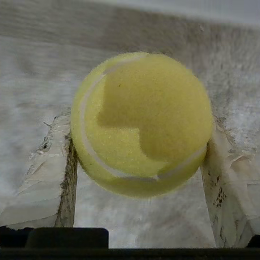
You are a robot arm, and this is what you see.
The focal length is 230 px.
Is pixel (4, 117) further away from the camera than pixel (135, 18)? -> yes
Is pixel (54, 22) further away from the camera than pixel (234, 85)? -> no
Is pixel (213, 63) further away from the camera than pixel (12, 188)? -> no
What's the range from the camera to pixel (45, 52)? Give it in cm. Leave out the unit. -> 15.0
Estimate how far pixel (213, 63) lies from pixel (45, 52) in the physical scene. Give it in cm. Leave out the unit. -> 11.1
